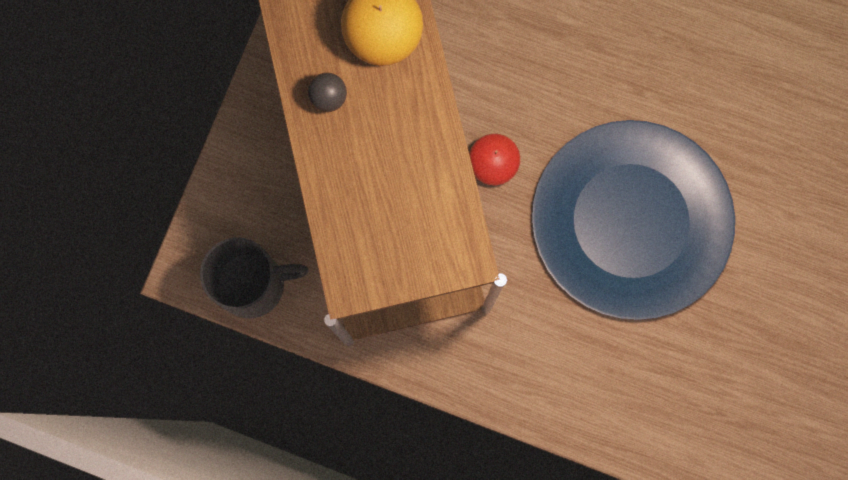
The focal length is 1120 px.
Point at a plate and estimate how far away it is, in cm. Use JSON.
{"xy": [633, 219], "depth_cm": 139.7}
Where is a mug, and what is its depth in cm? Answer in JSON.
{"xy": [245, 277], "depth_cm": 138.6}
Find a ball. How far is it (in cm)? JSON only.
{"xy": [327, 92], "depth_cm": 110.9}
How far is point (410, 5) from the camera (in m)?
1.097
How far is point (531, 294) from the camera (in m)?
1.386
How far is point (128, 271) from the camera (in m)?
2.243
